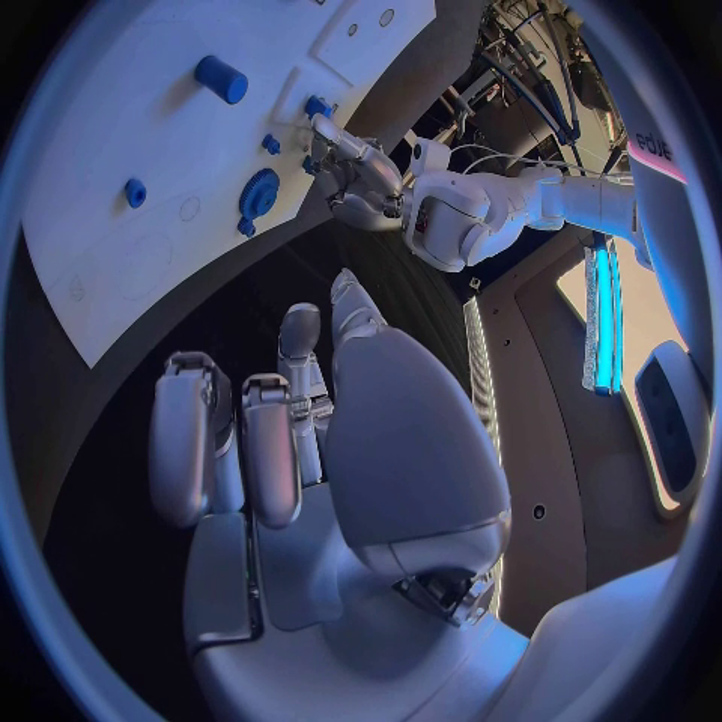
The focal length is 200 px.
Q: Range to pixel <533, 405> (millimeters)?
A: 1268 mm
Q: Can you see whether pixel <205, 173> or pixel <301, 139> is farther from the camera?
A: Pixel <301, 139>
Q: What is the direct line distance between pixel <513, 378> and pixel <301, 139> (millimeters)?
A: 2094 mm
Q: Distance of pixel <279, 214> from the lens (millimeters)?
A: 312 mm
